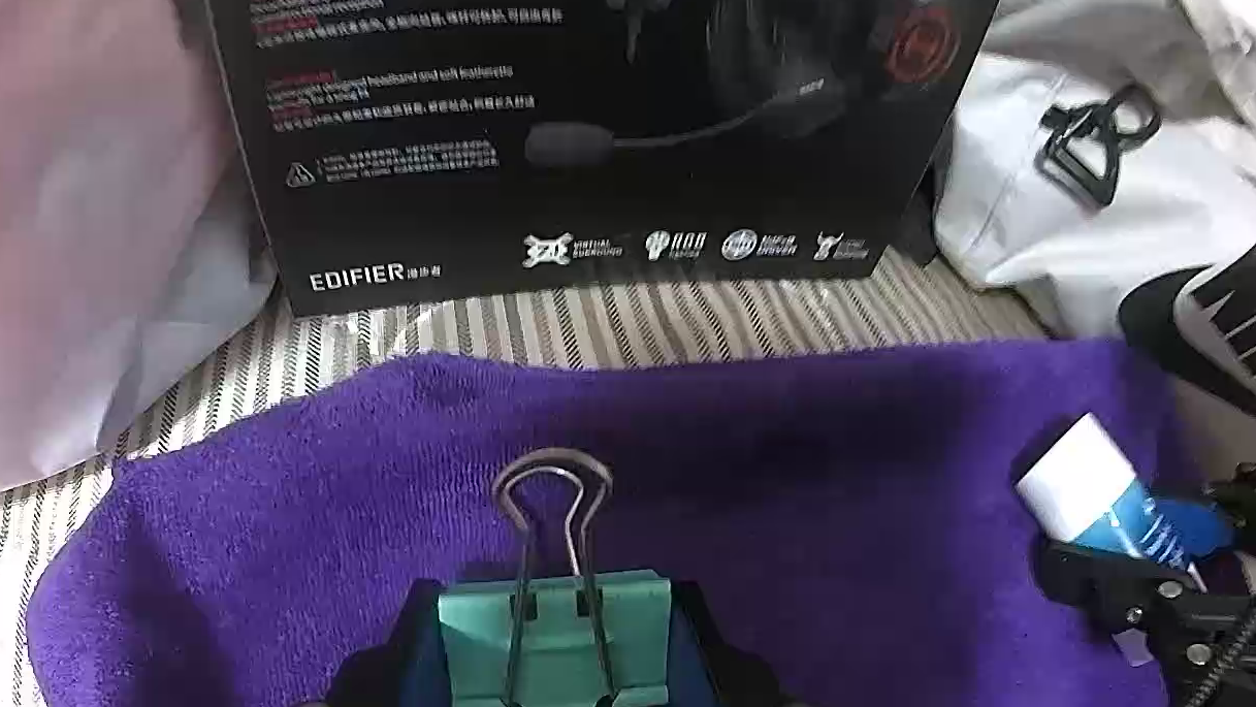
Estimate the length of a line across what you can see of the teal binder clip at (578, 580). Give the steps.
Physical size ≈ 3.8 cm
Endpoints: (454, 586), (663, 577)
Apparent size = √((663 − 454)² + (586 − 577)²) = 209 px
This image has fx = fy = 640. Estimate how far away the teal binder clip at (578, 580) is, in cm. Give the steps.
Distance = focal length × physical size / apparent size = 640 × 3.8 / 209 = 11.6 cm
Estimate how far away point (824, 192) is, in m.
0.179
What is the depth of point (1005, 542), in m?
0.155
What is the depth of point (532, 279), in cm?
19.2
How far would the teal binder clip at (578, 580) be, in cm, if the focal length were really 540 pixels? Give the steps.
Distance = focal length × physical size / apparent size = 540 × 3.8 / 209 = 9.8 cm
